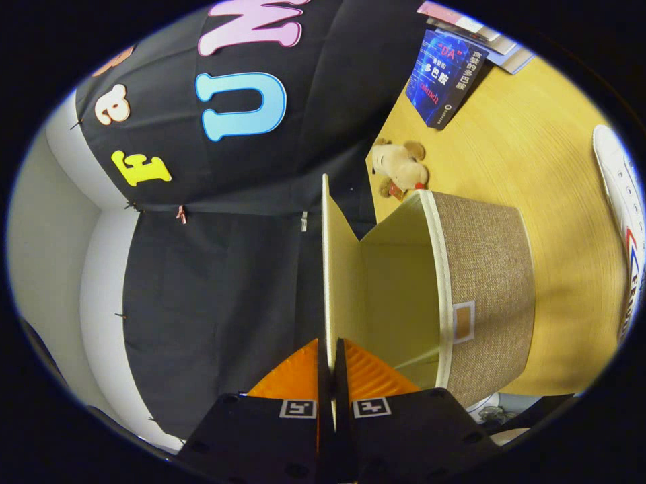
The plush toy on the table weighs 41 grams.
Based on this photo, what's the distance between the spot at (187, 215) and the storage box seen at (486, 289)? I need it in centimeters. 133 cm
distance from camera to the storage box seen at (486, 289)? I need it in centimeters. 15 cm
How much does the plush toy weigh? 41 grams
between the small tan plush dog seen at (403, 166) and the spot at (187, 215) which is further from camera The spot at (187, 215)
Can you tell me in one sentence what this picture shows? A gripper with orange fingers is at the raised lid of an open fabric storage box on a wooden table, with a plush toy, books and a white shoe nearby and colorful letters on a black cloth behind.
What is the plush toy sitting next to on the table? The plush toy is next to the open fabric storage box.
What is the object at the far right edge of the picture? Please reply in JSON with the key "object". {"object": "white shoe"}
